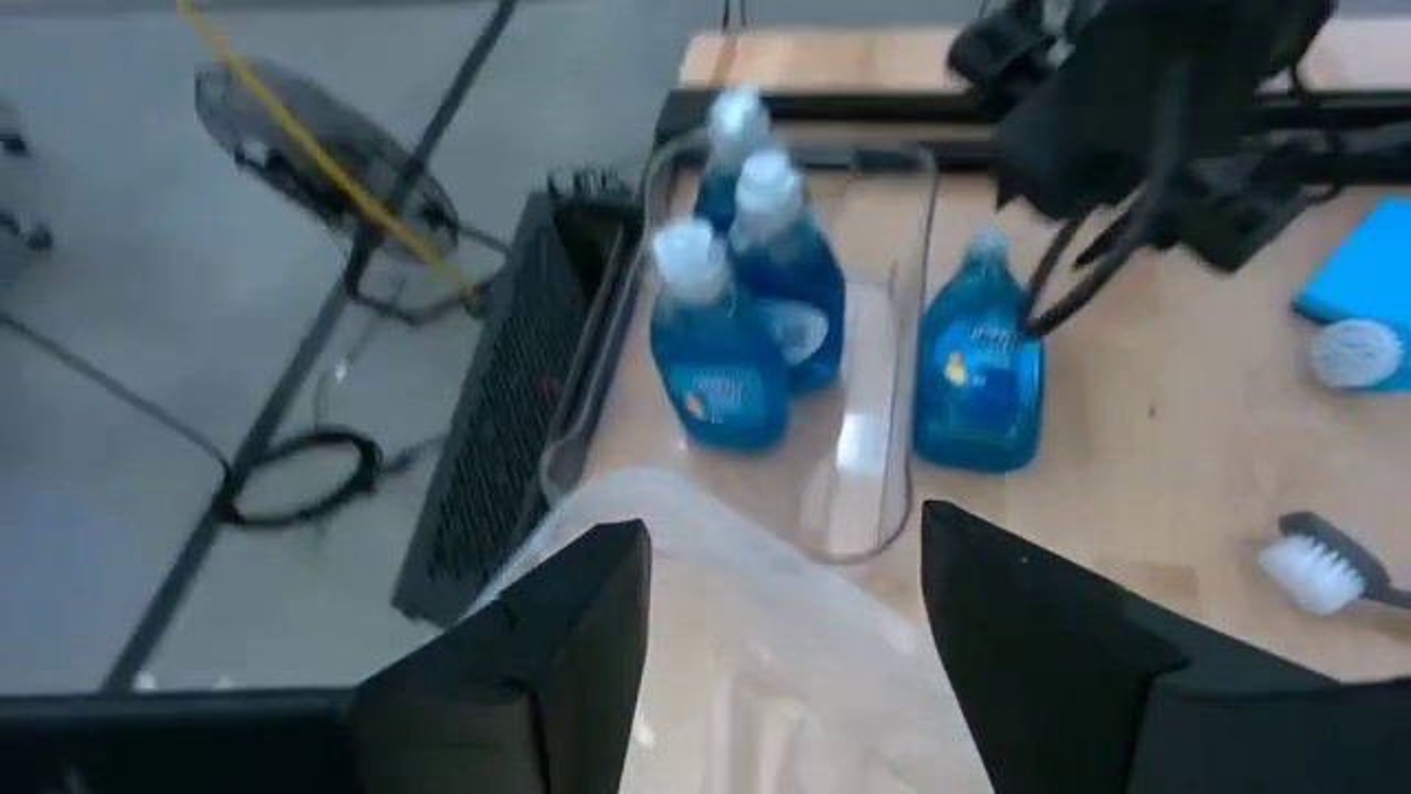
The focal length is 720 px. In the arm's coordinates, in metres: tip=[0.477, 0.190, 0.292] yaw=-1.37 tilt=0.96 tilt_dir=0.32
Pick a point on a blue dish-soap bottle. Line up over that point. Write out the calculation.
Blue dish-soap bottle: pixel (977, 422)
Spot straight below the gripper: (829, 780)
Error right in the image ≈ 0.096 m
Error up in the image ≈ 0.167 m
Image right, in the arm's axes = (cos(yaw), sin(yaw)) = (cos(-1.37), sin(-1.37)) = (0.199, -0.980)
Image up, in the arm's axes = (-sin(yaw), cos(yaw)) = (0.980, 0.199)
Move = error right × image right + error up × image up = 0.096 × (0.199, -0.980) + 0.167 × (0.980, 0.199) = (0.183, -0.061) m
Target = tip + move = (0.477, 0.190) + (0.183, -0.061) = (0.660, 0.129) m
Distance to move = √(0.183² + (-0.061)²) = 0.193 m
Lined up before the move (within 0.02 m)? 0.193 ≥ 0.02, so no
